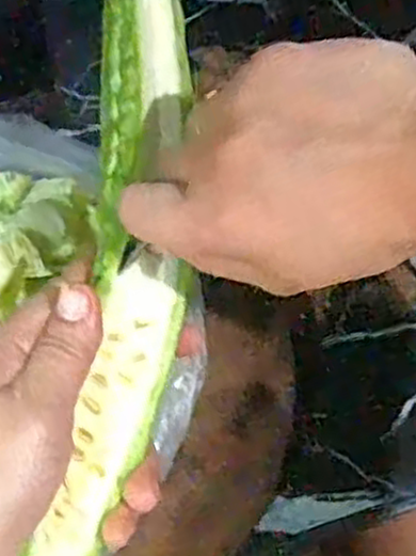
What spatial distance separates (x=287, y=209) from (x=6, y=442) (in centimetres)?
12.0

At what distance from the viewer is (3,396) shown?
26.3 centimetres

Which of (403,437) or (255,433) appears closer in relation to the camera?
(255,433)

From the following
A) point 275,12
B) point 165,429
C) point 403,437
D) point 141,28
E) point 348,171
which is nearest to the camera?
point 348,171

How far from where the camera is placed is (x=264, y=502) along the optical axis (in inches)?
17.65

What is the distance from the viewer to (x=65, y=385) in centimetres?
27.9

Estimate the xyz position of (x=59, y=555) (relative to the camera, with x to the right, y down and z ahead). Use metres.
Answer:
(-0.054, 0.101, 0.285)

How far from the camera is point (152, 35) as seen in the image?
1.097 ft

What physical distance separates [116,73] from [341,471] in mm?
279

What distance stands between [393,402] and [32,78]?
31.2 cm

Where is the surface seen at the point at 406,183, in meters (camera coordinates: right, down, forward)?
(0.064, -0.030, 0.267)

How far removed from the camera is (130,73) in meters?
0.318

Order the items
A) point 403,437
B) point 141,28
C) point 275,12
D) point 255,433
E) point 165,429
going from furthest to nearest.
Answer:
point 275,12 > point 403,437 > point 255,433 > point 165,429 > point 141,28

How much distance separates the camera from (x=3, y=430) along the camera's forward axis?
25.9 cm

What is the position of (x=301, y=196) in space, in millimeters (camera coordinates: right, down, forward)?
(31, -26, 271)

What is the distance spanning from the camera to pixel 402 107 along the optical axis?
27.0 centimetres

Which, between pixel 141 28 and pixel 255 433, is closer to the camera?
pixel 141 28

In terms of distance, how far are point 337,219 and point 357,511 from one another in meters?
0.259

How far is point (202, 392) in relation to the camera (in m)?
0.428

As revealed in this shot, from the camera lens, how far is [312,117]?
10.75 inches

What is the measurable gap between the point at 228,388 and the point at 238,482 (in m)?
0.052

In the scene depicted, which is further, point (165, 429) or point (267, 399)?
point (267, 399)

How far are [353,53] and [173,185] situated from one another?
7.3 cm
